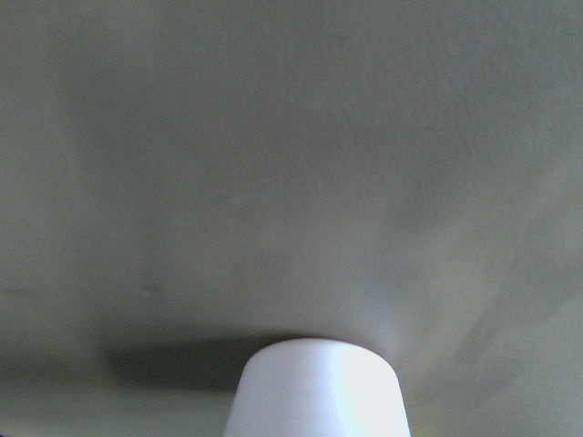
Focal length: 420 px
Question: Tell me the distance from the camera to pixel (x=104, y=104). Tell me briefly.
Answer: Somewhere near 8.5 cm.

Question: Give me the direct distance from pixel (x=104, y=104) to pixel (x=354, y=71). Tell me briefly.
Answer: Around 5.0 cm.

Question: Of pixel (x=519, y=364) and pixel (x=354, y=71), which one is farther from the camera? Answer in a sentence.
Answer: I'd go with pixel (x=519, y=364).

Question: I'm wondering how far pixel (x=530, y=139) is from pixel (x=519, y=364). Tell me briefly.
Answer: Looks like 10.0 cm.

